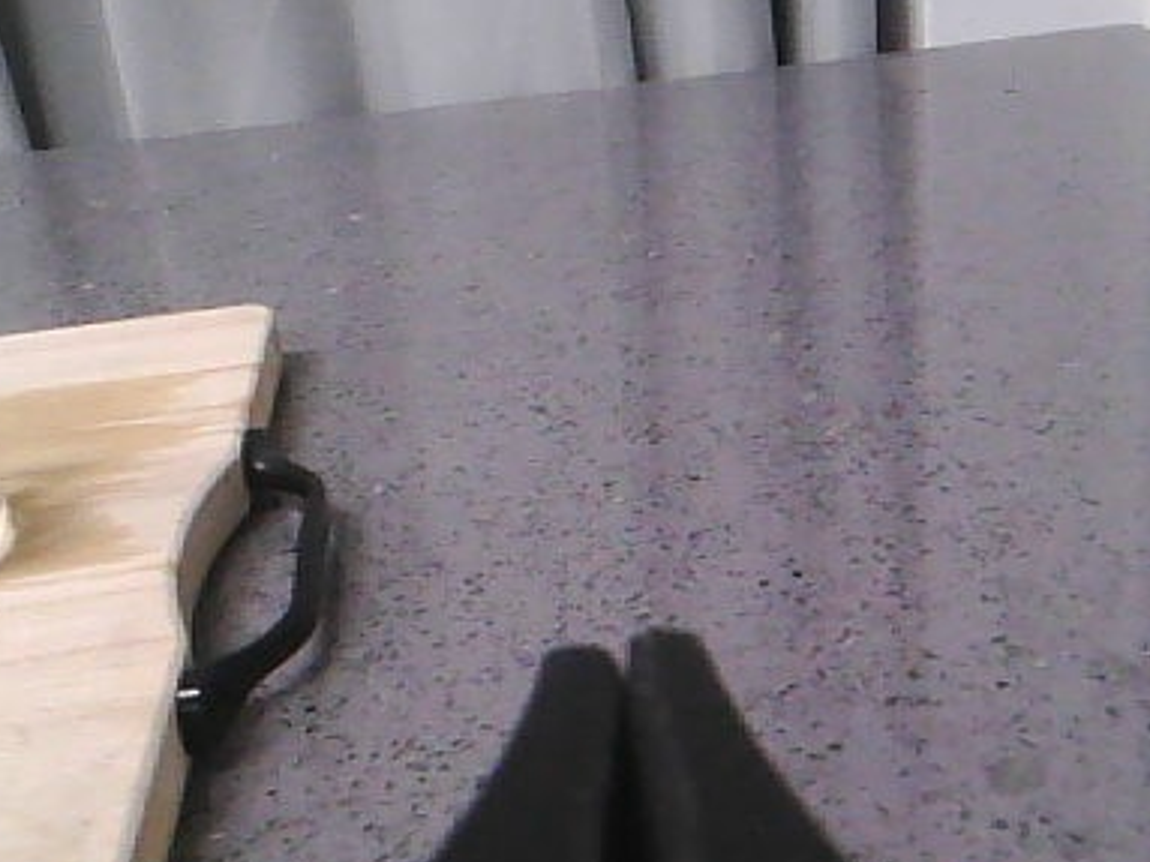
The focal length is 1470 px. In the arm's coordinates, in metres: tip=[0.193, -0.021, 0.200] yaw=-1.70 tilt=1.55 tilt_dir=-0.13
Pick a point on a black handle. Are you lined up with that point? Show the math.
Black handle: at (259, 593)
Spot straight below the gripper: below the picture
Gap right in the picture ≈ -0.092 m
Gap up in the picture ≈ 0.181 m
Picture right, in the arm's axes = (cos(yaw), sin(yaw)) = (cos(-1.70), sin(-1.70)) = (-0.129, -0.992)
Picture up, in the arm's axes = (-sin(yaw), cos(yaw)) = (0.992, -0.129)
Move = gap right * picture right + gap up * picture up = -0.092 * (-0.129, -0.992) + 0.181 * (0.992, -0.129) = (0.191, 0.068) m
Target = tip + move = (0.193, -0.021) + (0.191, 0.068) = (0.384, 0.047) m
Distance to move = sqrt(0.191^2 + 0.068^2) = 0.203 m
Lined up (within 0.02 m)? 0.203 >= 0.02, so no
